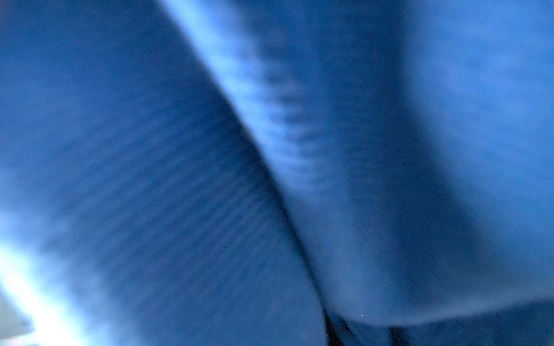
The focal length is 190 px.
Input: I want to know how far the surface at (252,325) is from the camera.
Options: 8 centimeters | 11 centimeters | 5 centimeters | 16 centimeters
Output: 5 centimeters
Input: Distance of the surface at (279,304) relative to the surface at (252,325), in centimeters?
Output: 1 centimeter
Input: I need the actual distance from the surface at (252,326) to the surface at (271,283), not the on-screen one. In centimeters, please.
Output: 1 centimeter
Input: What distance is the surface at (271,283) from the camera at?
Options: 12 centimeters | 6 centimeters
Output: 6 centimeters
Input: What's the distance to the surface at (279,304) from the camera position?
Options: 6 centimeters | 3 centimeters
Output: 6 centimeters
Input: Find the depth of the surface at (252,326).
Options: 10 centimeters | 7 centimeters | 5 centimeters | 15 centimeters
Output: 5 centimeters
